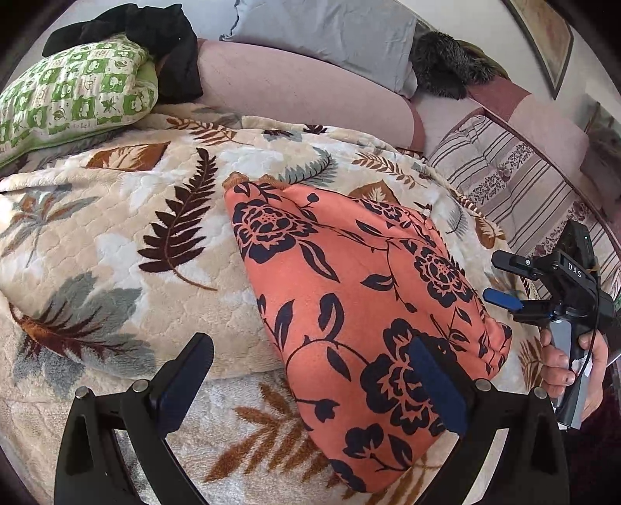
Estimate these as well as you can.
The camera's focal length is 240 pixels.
Q1. Please report the distance between the lens and the spot at (458,339). Use a full sentence.
A1. Relative to the camera, the spot at (458,339) sits at a depth of 164 millimeters.

Q2. Please report the distance between the lens and the leaf-patterned blanket at (116,241). Use a full sentence.
A2. Relative to the camera, the leaf-patterned blanket at (116,241) sits at a depth of 167 millimeters.

Q3. Please report the distance between the lens and the striped cushion at (504,175). Use a full sentence.
A3. Relative to the camera, the striped cushion at (504,175) sits at a depth of 499 millimeters.

Q4. Please report the distance between the lens and the spot at (165,253). Use a full sentence.
A4. Relative to the camera, the spot at (165,253) sits at a depth of 183 millimeters.

